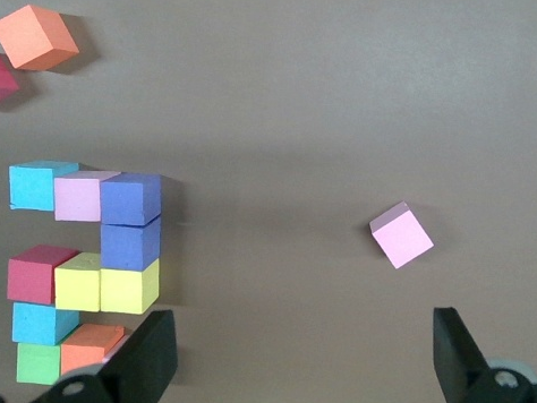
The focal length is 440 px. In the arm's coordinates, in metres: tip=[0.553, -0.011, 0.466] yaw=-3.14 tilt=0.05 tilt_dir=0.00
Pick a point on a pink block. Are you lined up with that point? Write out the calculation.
Pink block: at (398, 232)
Going straight down, the gripper lands at: (339, 158)
Offset right in the picture ≈ 0.079 m
Offset up in the picture ≈ -0.091 m
Picture right, in the arm's axes = (cos(yaw), sin(yaw)) = (cos(-3.14), sin(-3.14)) = (-1.000, -0.002)
Picture up, in the arm's axes = (-sin(yaw), cos(yaw)) = (0.002, -1.000)
Move = offset right × picture right + offset up × picture up = 0.079 × (-1.000, -0.002) + (-0.091) × (0.002, -1.000) = (-0.079, 0.091) m
New position = tip + move = (0.553, -0.011) + (-0.079, 0.091) = (0.474, 0.080) m
Length of the move = √((-0.079)² + 0.091²) = 0.121 m
Lined up (within 0.02 m)? 0.121 ≥ 0.02, so no
